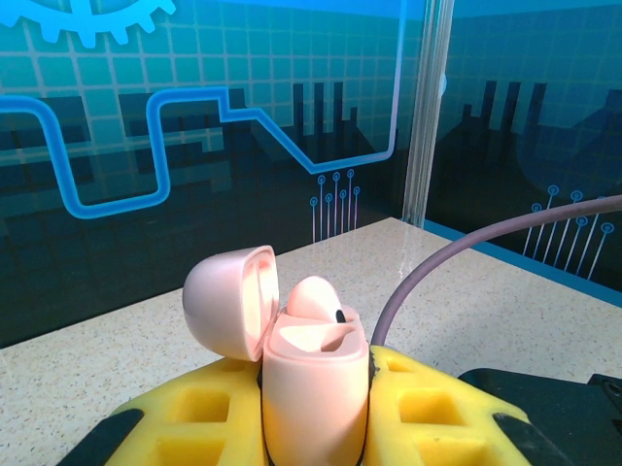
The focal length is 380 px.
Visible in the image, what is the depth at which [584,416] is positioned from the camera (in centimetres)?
11.9

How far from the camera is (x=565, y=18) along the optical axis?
0.58m

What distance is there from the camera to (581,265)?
64.1 centimetres

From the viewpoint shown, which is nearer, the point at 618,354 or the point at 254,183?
the point at 618,354

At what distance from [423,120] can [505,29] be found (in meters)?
0.21

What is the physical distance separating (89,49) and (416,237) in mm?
621

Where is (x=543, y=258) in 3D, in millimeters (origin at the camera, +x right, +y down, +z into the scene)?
(427, 48, 687)

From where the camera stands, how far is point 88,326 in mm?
508

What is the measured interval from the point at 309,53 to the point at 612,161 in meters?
0.50

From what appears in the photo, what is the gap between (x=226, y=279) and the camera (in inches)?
2.79

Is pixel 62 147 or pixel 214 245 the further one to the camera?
pixel 214 245

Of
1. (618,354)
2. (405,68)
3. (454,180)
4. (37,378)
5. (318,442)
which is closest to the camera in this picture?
(318,442)

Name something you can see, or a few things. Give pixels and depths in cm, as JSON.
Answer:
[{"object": "pink charging case", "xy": [313, 353], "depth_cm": 6.8}]

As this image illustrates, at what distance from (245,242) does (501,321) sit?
0.41 metres

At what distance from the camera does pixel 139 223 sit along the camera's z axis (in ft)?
1.74

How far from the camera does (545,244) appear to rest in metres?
0.68

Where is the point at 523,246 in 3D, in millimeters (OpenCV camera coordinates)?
(403, 26, 713)

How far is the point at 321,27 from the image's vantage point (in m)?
0.61
